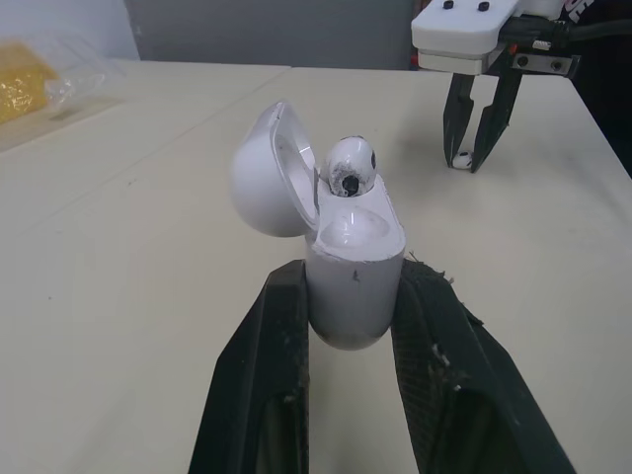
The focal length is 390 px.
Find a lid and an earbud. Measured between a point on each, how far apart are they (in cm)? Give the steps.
Lid: at (273, 173), depth ≈ 7.2 cm
Earbud: at (350, 165), depth ≈ 8.5 cm
Gap across the image ≈ 1.6 cm
Depth gap = 8.5 - 7.2 = 1.3 cm
Straight-line distance = sqrt(gap across the image^2 + depth gap^2) = sqrt(1.6^2 + 1.3^2) = 2.1 cm
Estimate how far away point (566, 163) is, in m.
0.32
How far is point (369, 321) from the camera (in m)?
0.08
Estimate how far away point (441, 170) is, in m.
0.31
